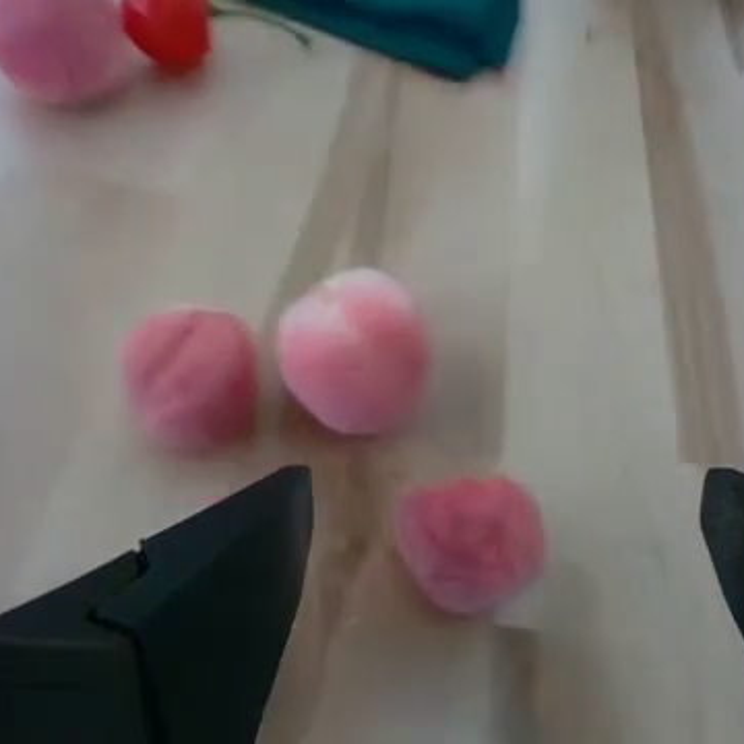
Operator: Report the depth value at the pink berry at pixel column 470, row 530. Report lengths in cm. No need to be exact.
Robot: 12 centimetres.
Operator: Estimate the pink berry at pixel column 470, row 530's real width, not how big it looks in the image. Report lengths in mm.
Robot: 27 millimetres.
